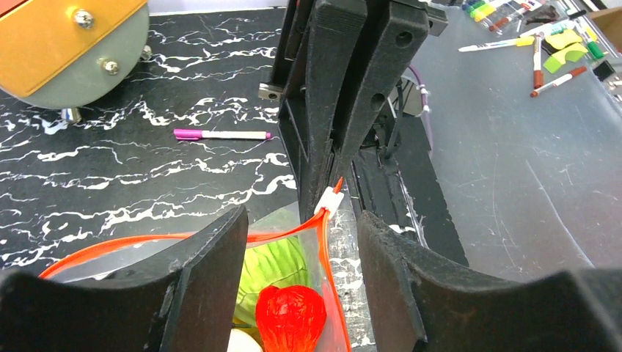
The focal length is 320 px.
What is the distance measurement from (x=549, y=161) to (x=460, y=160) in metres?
0.15

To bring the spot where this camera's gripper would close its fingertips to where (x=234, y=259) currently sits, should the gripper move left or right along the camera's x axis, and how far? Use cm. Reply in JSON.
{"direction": "left", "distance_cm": 2.7}

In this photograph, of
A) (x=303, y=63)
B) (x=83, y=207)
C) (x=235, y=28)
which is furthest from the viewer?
(x=235, y=28)

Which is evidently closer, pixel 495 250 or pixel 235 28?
pixel 495 250

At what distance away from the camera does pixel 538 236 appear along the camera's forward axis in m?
0.44

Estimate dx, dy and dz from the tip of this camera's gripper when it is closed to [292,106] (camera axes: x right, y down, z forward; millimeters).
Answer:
(-6, -64, 49)

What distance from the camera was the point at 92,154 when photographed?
1.468 feet

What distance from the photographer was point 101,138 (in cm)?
46.0

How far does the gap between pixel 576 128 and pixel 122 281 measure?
0.69m

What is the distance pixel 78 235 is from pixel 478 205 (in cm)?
53.9

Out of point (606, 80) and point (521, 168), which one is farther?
point (606, 80)

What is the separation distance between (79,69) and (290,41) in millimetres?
380

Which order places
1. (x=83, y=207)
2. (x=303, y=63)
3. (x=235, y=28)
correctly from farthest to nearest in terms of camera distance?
(x=235, y=28) → (x=83, y=207) → (x=303, y=63)

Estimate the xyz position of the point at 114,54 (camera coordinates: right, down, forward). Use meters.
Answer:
(-0.272, -0.177, 0.446)

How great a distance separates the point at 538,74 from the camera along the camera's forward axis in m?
0.57

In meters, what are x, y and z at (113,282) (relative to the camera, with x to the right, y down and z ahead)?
(-0.039, 0.021, 0.064)

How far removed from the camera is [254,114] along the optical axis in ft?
1.63

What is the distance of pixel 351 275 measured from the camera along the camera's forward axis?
397 mm

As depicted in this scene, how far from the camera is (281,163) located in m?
0.46

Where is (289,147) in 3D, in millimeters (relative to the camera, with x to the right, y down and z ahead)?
(-10, -21, 209)

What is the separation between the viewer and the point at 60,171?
43.3 cm

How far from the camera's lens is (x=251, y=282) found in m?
0.30

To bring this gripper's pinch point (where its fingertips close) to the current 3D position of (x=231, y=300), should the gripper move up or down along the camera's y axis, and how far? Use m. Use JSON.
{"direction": "down", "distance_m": 0.029}

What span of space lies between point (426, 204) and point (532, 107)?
294mm

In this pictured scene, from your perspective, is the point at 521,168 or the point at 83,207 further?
the point at 521,168

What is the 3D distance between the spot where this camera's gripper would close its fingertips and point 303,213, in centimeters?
4.3

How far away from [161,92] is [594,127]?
72.6cm
